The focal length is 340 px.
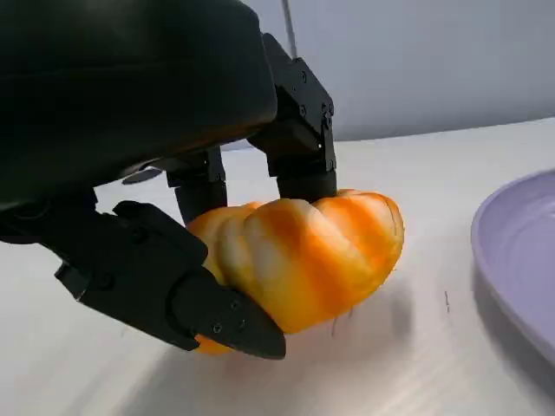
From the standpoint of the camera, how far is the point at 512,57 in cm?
34.2

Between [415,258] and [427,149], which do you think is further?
[427,149]

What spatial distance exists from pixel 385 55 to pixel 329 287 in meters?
0.334

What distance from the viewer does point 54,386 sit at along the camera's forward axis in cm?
16.3

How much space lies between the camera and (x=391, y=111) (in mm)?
402

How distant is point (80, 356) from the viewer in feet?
0.582

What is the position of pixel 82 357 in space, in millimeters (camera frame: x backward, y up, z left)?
(-177, -78, 104)

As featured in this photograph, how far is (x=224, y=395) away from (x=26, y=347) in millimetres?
134

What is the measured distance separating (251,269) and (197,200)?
0.178 feet

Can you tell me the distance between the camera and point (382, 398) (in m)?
0.125

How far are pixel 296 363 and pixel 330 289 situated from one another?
5.4cm

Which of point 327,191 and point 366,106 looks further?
point 366,106

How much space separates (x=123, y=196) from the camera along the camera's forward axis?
1.429 ft

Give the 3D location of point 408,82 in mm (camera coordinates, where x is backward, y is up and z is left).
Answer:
(-378, 142, -141)

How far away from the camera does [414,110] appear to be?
1.297 ft

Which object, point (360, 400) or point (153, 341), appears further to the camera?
point (153, 341)

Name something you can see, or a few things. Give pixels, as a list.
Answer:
- bread (303, 256)

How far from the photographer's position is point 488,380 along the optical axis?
12.3cm
